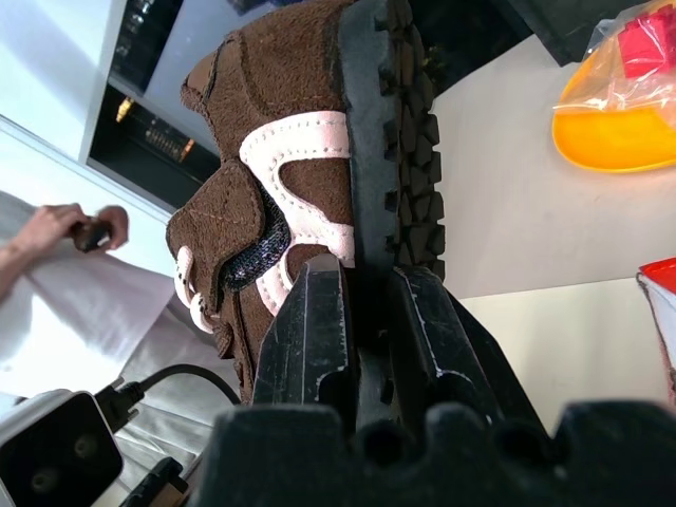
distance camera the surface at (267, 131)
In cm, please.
11.4 cm, roughly.
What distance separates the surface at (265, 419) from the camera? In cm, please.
Close to 5.7 cm.
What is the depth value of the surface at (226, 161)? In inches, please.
Roughly 5.1 in.
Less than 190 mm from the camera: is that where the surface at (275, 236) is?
yes
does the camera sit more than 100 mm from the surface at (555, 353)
yes
